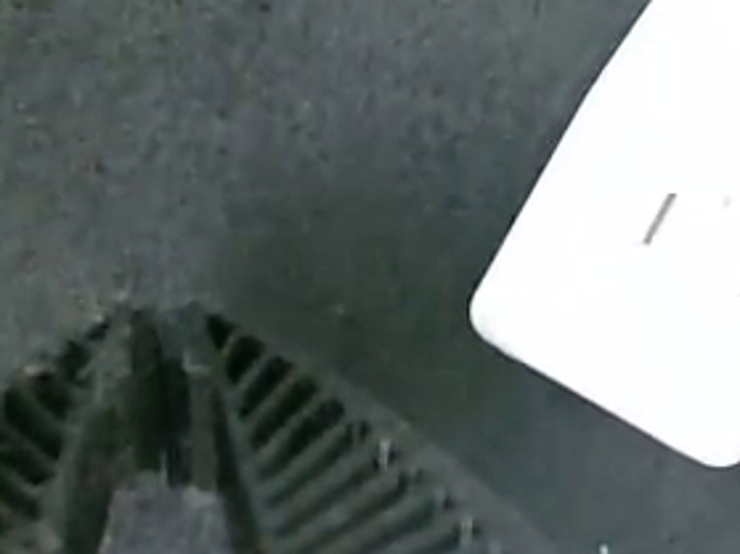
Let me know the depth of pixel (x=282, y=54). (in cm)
14.2

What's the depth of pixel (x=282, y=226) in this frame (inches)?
5.7

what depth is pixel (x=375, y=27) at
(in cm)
14.3

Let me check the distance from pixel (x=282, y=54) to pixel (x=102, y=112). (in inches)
0.9

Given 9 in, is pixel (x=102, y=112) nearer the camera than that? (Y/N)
Y

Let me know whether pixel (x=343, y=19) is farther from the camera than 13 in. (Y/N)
N

